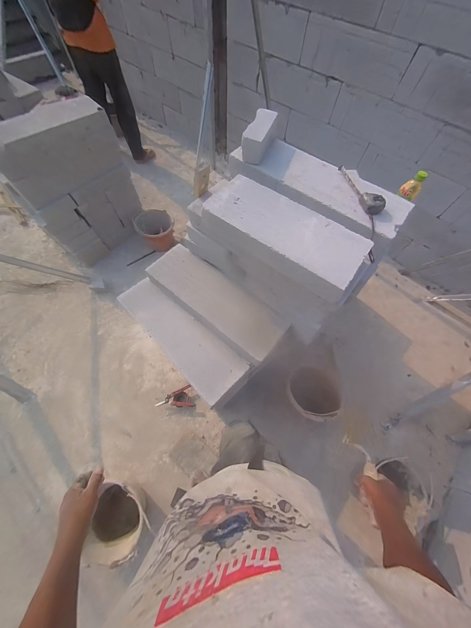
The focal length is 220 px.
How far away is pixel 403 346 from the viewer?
1.462 meters

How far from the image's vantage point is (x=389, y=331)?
149.3 centimetres

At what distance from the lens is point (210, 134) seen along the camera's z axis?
6.168 ft

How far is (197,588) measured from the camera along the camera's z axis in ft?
0.608

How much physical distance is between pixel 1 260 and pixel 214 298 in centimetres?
114.6

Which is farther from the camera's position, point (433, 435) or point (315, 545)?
point (433, 435)

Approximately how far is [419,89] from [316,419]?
1755 mm

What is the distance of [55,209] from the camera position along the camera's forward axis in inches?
51.77

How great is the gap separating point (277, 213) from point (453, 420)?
1571 millimetres

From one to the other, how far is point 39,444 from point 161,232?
1.474 m

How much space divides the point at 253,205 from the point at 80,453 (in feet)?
4.799

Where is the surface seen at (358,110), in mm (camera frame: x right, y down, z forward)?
(754, -1253, 1363)

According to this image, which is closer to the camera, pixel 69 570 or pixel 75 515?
pixel 69 570

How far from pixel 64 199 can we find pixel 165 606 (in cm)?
175.4

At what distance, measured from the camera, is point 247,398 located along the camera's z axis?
1279 millimetres

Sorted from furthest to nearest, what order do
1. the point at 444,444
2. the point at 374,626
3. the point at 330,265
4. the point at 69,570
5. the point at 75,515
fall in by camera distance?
the point at 444,444 > the point at 330,265 > the point at 75,515 > the point at 69,570 > the point at 374,626

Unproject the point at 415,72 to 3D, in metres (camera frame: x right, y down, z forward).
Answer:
(0.904, -1.214, 1.115)

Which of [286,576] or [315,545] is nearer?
[286,576]

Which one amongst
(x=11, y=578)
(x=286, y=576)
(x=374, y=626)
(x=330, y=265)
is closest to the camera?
(x=374, y=626)

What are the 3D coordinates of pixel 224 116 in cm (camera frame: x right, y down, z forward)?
(-10.0, -185.0, 207.3)

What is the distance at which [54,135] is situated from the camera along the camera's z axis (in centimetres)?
111.7

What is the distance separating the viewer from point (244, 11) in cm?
144.5

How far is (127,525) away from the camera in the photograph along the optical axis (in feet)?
3.362
